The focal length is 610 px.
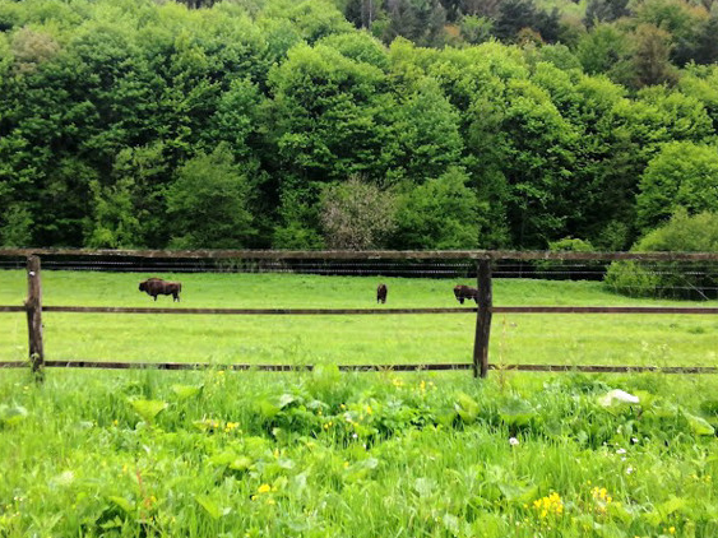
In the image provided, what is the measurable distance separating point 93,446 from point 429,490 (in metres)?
2.43

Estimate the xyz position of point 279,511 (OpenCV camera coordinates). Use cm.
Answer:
(-44, 136, 342)

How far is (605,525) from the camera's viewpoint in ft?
10.4

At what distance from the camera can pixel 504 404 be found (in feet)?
17.0

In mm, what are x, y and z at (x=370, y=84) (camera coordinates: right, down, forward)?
(928, -14965, 49530)

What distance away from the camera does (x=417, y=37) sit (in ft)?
235

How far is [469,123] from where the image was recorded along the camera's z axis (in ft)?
173

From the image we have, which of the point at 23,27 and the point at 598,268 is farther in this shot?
the point at 23,27

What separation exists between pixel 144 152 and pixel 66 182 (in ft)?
21.7

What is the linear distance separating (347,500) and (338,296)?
24667mm

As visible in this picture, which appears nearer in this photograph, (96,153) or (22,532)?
(22,532)

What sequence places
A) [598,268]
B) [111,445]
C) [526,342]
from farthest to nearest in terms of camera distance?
1. [598,268]
2. [526,342]
3. [111,445]

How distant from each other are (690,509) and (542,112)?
5136 cm

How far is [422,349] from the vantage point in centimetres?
1332

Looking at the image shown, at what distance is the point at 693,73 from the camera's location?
65.3m

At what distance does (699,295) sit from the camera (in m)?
28.6

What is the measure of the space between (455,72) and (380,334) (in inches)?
1723

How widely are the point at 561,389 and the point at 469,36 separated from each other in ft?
255

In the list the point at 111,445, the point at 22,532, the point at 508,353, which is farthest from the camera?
the point at 508,353

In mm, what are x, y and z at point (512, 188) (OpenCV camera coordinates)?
(12894, -6825, 51552)

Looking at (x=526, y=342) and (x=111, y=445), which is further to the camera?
(x=526, y=342)

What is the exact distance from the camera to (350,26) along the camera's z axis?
63.4 meters

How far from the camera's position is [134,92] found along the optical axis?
4660 centimetres
